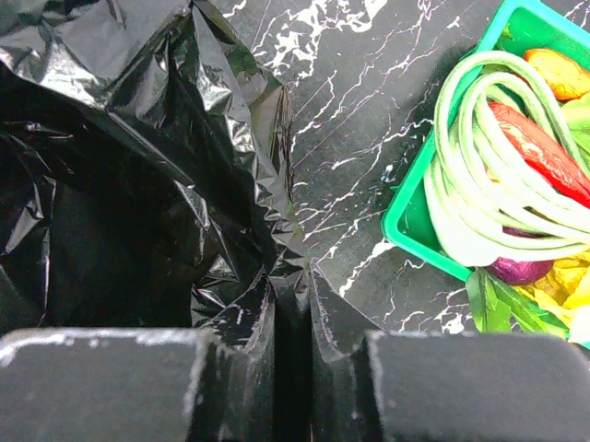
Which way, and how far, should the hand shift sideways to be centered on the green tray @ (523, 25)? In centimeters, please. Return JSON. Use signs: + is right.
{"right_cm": 21.0}

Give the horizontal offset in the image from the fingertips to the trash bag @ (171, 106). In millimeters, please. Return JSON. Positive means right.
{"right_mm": -33}

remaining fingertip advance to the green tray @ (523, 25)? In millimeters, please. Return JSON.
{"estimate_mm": 271}

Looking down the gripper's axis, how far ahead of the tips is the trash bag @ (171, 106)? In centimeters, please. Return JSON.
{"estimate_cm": 0.6}

